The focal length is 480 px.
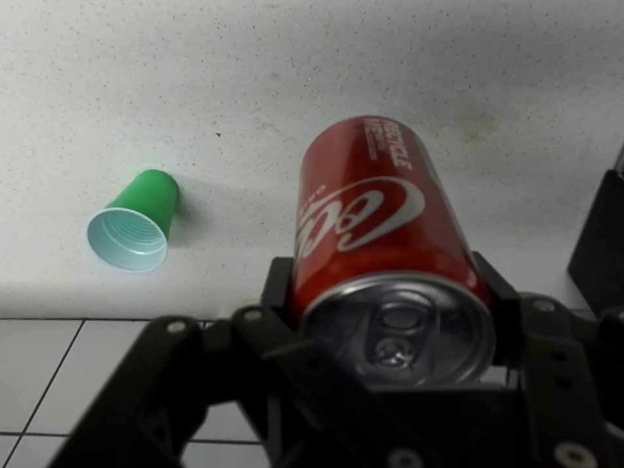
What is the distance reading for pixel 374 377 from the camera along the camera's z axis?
137 millimetres

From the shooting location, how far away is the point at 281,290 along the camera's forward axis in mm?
138

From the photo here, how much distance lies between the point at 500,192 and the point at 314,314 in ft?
1.751

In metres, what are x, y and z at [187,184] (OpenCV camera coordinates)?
(-0.161, -0.064, 0.609)

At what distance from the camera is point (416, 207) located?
140 mm

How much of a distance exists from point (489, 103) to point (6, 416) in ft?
2.401

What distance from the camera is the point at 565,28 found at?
483 mm

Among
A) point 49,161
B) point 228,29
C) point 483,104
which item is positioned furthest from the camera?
point 49,161

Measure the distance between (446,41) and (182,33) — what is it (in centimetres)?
27.4

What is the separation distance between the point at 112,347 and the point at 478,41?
0.648 m

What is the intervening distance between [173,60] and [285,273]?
1.448 feet

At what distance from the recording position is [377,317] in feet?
0.417

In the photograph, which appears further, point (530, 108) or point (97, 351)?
point (97, 351)

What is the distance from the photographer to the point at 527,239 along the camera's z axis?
642mm

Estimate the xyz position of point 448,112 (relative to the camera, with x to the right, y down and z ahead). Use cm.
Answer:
(15.1, -13.6, 54.0)

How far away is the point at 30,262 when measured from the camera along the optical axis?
700 mm

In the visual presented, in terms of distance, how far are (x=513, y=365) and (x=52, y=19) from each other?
555 millimetres

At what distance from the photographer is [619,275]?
1.783 ft

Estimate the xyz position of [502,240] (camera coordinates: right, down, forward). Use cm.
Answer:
(25.0, 0.9, 64.5)

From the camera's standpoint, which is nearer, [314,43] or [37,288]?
[314,43]

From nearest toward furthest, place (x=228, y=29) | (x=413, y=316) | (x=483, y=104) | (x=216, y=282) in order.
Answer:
1. (x=413, y=316)
2. (x=228, y=29)
3. (x=483, y=104)
4. (x=216, y=282)

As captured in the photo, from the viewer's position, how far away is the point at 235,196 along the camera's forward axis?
618 millimetres

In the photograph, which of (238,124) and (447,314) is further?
(238,124)
